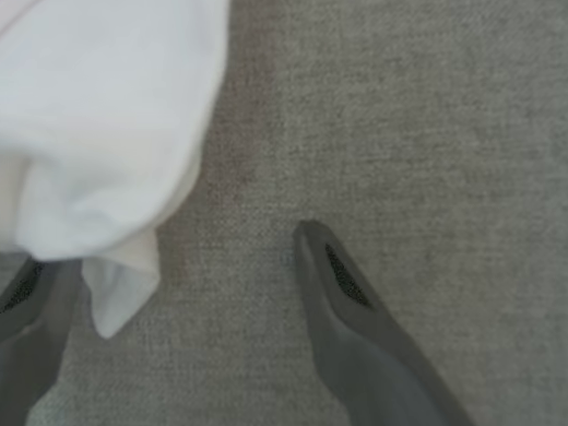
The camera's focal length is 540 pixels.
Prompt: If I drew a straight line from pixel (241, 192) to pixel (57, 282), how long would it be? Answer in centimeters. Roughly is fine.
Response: Roughly 4 centimeters

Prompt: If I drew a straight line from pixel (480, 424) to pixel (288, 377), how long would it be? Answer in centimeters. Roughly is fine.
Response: Roughly 3 centimeters

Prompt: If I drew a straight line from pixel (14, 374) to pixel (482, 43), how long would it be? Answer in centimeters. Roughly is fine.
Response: Roughly 9 centimeters

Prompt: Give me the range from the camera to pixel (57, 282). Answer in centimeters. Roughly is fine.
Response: Roughly 8 centimeters

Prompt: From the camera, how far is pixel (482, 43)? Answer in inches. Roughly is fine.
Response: Roughly 4 inches

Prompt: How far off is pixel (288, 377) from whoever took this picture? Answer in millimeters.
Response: Roughly 96 millimeters

